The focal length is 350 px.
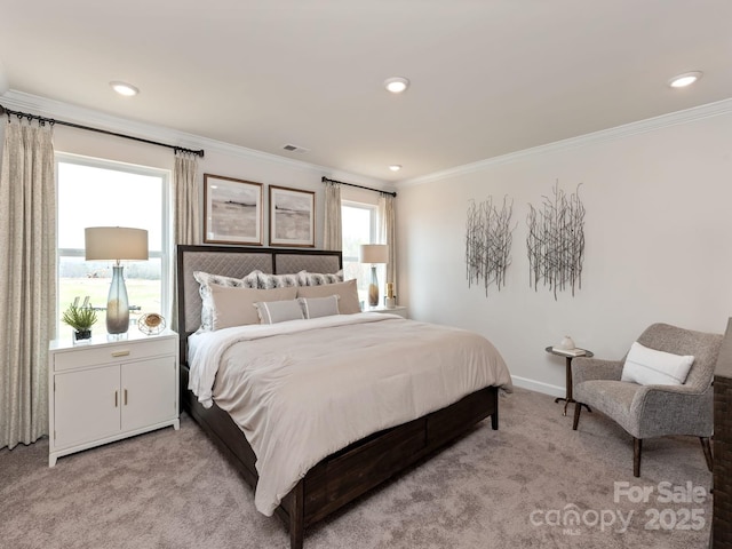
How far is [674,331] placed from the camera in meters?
2.74

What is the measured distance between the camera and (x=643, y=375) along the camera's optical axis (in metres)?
2.61

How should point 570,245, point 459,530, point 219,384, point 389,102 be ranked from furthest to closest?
point 570,245 → point 389,102 → point 219,384 → point 459,530

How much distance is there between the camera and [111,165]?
3.15 m

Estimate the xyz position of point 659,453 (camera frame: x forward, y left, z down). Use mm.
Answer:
(2562, -2162, 1319)

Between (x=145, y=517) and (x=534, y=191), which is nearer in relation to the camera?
(x=145, y=517)

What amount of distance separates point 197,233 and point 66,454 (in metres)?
2.03

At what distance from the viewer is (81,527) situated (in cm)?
181

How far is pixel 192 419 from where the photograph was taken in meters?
3.08

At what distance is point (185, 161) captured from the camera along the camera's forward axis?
3.45 meters

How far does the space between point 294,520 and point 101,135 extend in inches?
133

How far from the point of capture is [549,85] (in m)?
2.46

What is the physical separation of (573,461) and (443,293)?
2593mm

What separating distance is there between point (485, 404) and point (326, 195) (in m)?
3.11

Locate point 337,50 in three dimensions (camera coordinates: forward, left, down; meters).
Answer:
(2.10, 0.17, -1.35)

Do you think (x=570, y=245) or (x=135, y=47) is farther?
(x=570, y=245)

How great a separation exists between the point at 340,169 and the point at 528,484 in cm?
398

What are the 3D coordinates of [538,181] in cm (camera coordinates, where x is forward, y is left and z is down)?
(383, -190, -103)

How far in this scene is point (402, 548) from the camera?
169 centimetres

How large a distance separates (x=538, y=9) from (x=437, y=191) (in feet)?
10.2

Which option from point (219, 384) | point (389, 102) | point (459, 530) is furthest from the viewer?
point (389, 102)

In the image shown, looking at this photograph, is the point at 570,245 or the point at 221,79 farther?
the point at 570,245

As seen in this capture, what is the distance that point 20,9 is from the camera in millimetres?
1776
